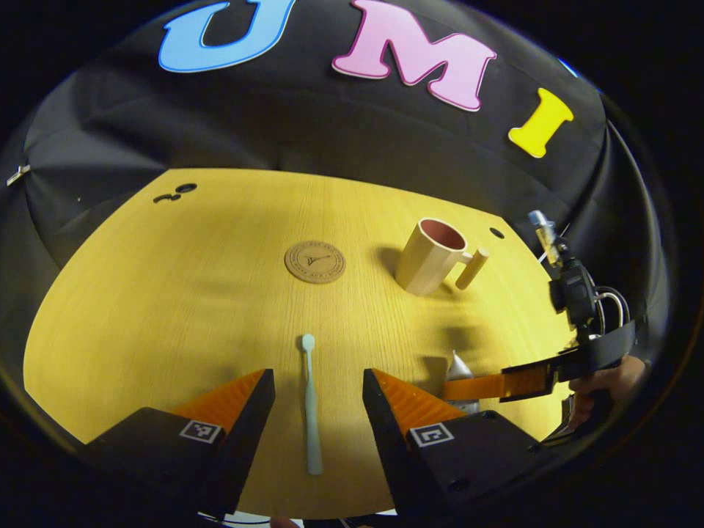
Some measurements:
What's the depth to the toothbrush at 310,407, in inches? Maybe 7.1 in.
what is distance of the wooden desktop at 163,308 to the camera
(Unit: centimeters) Its depth is about 21.3 cm.
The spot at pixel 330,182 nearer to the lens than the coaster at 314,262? No.
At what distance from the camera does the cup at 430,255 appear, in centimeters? 28.9 cm from the camera.
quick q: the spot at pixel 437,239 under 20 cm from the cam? No.
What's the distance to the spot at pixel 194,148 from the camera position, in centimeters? Looks like 43.7 cm.
